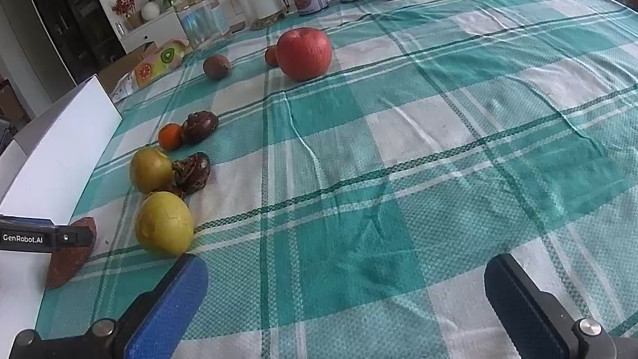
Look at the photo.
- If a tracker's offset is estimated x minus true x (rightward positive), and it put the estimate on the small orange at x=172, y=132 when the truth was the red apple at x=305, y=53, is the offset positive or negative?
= negative
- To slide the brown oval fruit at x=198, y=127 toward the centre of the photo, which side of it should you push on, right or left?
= left
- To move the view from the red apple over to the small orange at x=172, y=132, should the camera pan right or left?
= left
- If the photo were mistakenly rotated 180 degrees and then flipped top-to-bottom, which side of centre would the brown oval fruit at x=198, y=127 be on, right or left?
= right
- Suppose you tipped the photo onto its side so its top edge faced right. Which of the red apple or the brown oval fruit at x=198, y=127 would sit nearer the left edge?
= the brown oval fruit
